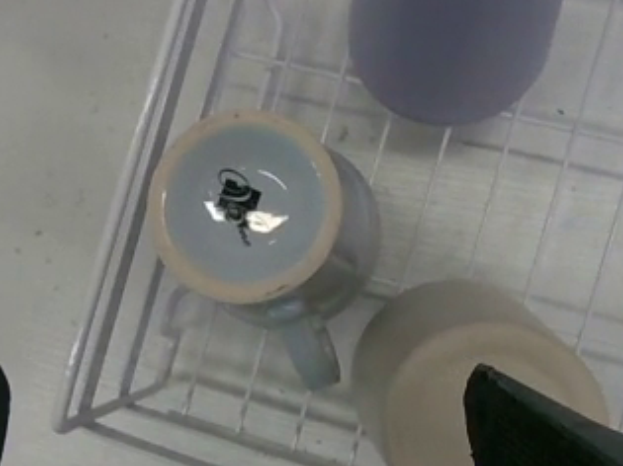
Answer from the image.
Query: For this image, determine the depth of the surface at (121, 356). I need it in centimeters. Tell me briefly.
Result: Roughly 40.4 cm from the viewpoint.
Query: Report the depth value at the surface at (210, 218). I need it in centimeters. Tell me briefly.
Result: 26.7 cm from the camera.
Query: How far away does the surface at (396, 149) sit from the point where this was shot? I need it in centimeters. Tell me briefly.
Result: Roughly 39.9 cm.
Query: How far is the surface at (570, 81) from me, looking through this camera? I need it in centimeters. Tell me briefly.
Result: 39.4 cm from the camera.
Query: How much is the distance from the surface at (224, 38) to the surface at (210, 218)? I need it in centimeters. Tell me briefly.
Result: I'd say 17.2 cm.
